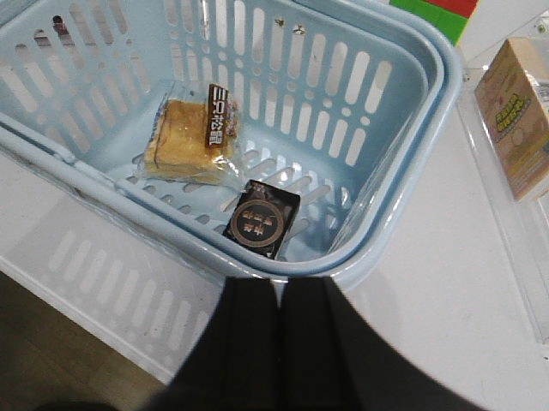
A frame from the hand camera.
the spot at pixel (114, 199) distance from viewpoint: 227 mm
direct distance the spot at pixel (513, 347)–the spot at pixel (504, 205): 146 mm
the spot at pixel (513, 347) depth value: 376 mm
